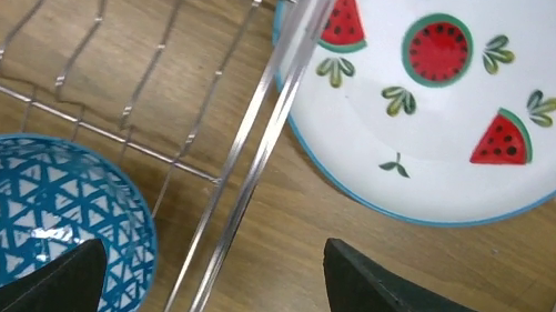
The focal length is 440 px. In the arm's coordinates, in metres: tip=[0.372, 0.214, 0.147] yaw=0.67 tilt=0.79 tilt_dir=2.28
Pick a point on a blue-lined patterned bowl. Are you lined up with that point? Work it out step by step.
Blue-lined patterned bowl: at (3, 203)
Spot straight below the gripper: (229, 207)
Error right in the image ≈ -0.098 m
Error up in the image ≈ 0.011 m
Image right, in the arm's axes = (cos(yaw), sin(yaw)) = (cos(0.67), sin(0.67)) = (0.784, 0.621)
Image up, in the arm's axes = (-sin(yaw), cos(yaw)) = (-0.621, 0.784)
Move = error right * image right + error up * image up = -0.098 * (0.784, 0.621) + 0.011 * (-0.621, 0.784) = (-0.084, -0.052) m
New position = tip + move = (0.372, 0.214) + (-0.084, -0.052) = (0.288, 0.162) m
Length of the move = sqrt((-0.084)^2 + (-0.052)^2) = 0.099 m
Lined up (within 0.02 m)? 0.099 >= 0.02, so no
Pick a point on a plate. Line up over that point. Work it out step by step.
Plate: at (438, 107)
Spot straight below the gripper: (229, 207)
Error right in the image ≈ 0.125 m
Error up in the image ≈ 0.060 m
Image right, in the arm's axes = (cos(yaw), sin(yaw)) = (cos(0.67), sin(0.67)) = (0.784, 0.621)
Image up, in the arm's axes = (-sin(yaw), cos(yaw)) = (-0.621, 0.784)
Move = error right * image right + error up * image up = 0.125 * (0.784, 0.621) + 0.060 * (-0.621, 0.784) = (0.061, 0.125) m
New position = tip + move = (0.372, 0.214) + (0.061, 0.125) = (0.433, 0.339) m
Length of the move = sqrt(0.061^2 + 0.125^2) = 0.139 m
Lined up already (within 0.02 m)? 0.139 >= 0.02, so no
